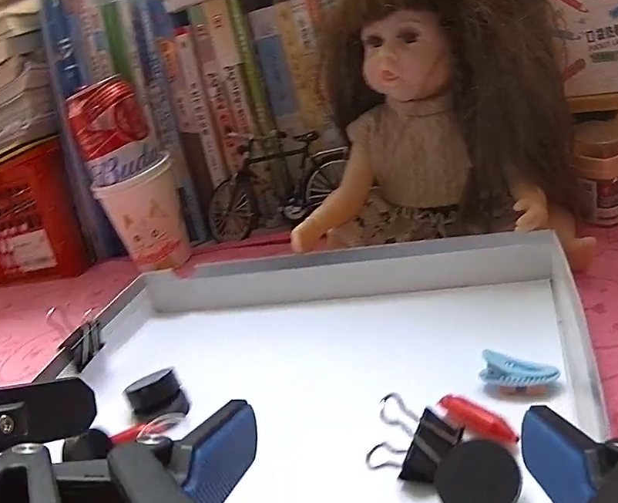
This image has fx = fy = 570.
The range from the camera to pixel (x=407, y=314) is 34.9 centimetres.
Of pixel (x=508, y=413) and pixel (x=85, y=205), the camera is farther from pixel (x=85, y=205).
The distance from the camera to pixel (x=488, y=190) comes out to 38.3 centimetres.
Judging by eye, pixel (x=424, y=414) is 23.9 centimetres from the camera.
